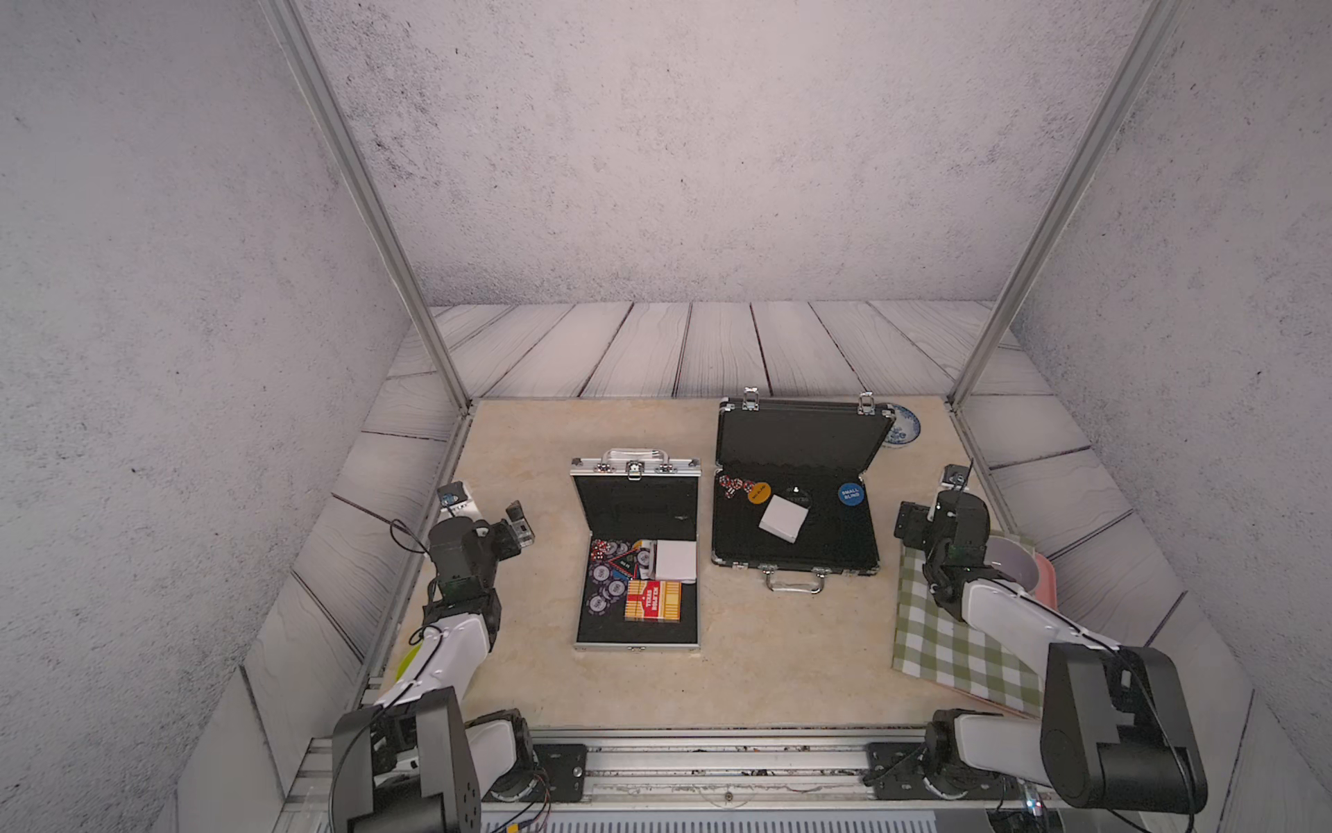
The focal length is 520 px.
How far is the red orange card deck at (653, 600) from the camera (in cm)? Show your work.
True span ≈ 9.4 cm
Edge pixels: (625, 600), (681, 600)
Apparent span = 681 − 625 = 56 px
Depth = focal length × true span ÷ apparent span = 520 × 9.4 ÷ 56 = 87.3 cm
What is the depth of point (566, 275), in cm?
103.3
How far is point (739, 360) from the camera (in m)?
1.19
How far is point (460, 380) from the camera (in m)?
1.22
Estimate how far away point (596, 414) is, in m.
1.22
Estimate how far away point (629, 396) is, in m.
1.27
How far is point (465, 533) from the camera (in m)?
0.67
